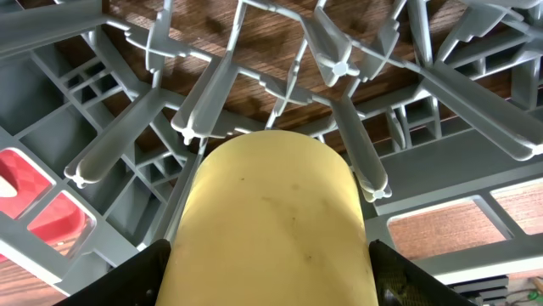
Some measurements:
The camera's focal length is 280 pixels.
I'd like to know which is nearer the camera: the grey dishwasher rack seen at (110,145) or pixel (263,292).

pixel (263,292)

